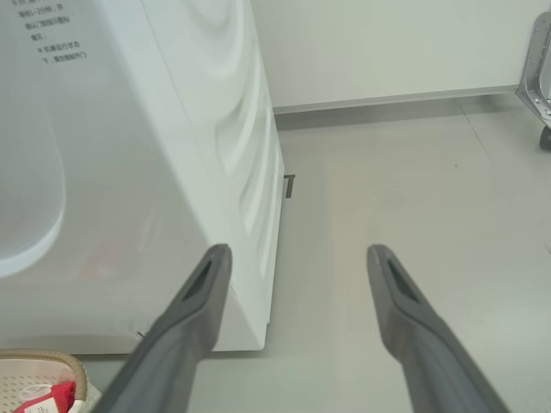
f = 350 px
How much distance separates the camera from the spot at [263, 357]? 520 millimeters
Please tell me the depth of the spot at [110, 270] as seen from the camera. 373 millimeters
Which one is more in the foreground, the spot at [412, 255] or the spot at [37, 283]? the spot at [37, 283]
Depth to the spot at [520, 169], please. 751 millimeters
For my depth test, please say which of the spot at [501, 275] and the spot at [228, 182] is the farther object. the spot at [501, 275]
Measure how far the spot at [520, 169] and the spot at [228, 182] are from each other. 681 millimeters
The spot at [37, 283] is how far from the spot at [110, 270]? 102 millimeters
